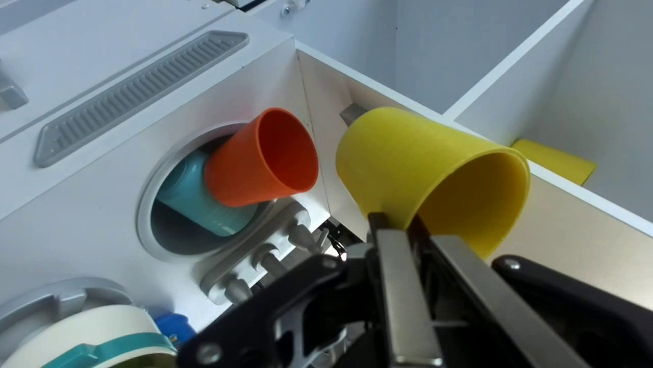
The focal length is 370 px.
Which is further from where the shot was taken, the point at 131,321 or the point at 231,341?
the point at 131,321

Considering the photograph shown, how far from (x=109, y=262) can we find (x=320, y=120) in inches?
9.19

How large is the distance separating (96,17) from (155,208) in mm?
229

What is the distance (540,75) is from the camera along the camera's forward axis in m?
0.367

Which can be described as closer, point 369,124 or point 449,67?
point 369,124

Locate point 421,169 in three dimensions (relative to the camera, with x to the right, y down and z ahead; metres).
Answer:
(0.037, -0.007, 0.147)

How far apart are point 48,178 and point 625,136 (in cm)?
55.7

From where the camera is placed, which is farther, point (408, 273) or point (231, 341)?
point (408, 273)

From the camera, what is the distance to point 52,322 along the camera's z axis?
0.286 meters

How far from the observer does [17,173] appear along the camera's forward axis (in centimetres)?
26.6

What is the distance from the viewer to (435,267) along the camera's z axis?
131mm

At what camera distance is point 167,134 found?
0.290 m

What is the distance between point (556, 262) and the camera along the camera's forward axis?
0.269 metres

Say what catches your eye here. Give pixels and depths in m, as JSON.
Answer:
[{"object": "sink", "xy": [179, 232], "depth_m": 0.372}, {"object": "orange cup", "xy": [245, 165], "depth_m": 0.298}, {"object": "table", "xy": [86, 229], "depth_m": 0.287}, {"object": "yellow cup", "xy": [392, 158], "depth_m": 0.161}]

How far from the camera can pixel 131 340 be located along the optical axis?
11.07 inches

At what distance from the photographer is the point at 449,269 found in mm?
119

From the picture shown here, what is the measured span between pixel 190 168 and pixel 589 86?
43.5 centimetres

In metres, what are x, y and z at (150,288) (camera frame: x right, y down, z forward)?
(-0.177, 0.102, 0.374)
